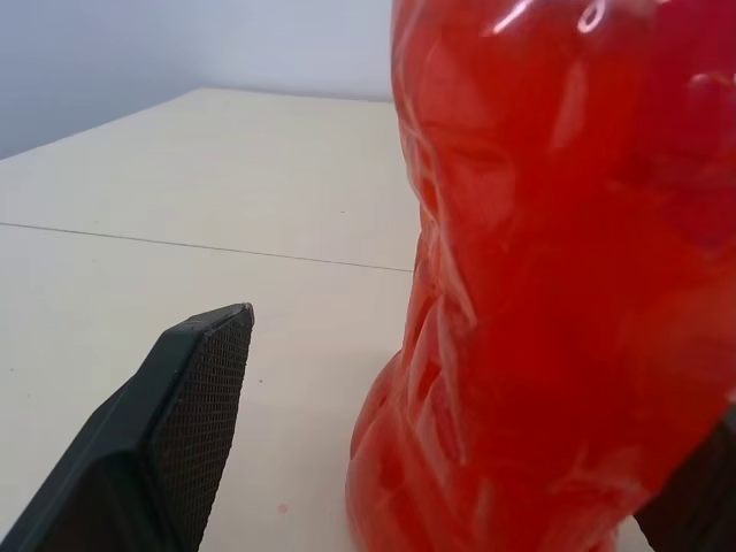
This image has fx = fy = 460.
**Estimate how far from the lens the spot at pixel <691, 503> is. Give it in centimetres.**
6.7 cm

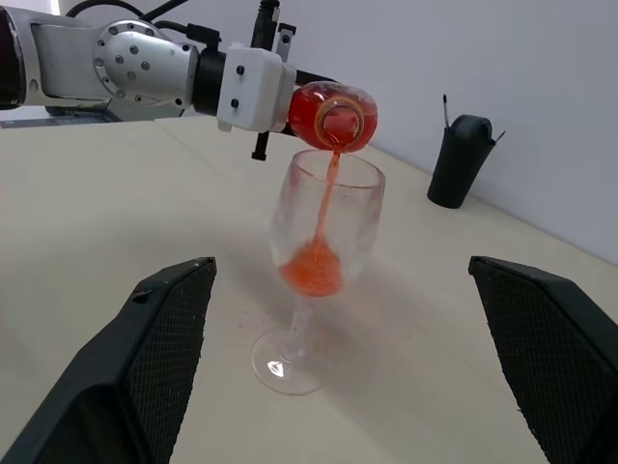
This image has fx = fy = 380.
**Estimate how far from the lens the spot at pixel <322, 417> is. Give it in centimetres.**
27.8 cm

